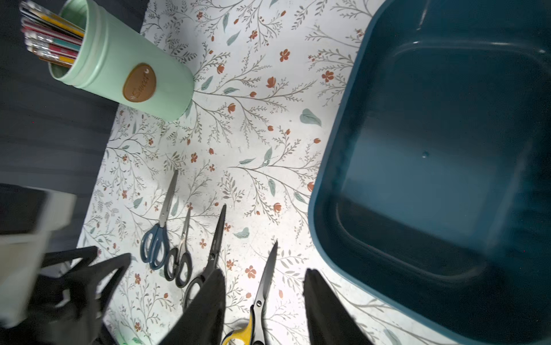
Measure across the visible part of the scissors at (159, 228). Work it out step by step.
Actual span ~ 16.5 cm
Endpoints: (149, 264), (177, 173)
Span in the image = sqrt((177 - 149)**2 + (264 - 173)**2) = 95 px
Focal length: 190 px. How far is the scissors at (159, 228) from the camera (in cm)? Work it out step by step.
Distance from the camera = focal length * actual span / span in the image = 190 * 16.5 / 95 = 33.0 cm
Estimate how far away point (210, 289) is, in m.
0.080
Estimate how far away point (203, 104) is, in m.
0.335
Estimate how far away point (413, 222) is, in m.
0.193
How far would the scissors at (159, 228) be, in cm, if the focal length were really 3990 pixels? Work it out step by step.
Distance from the camera = focal length * actual span / span in the image = 3990 * 16.5 / 95 = 693.0 cm
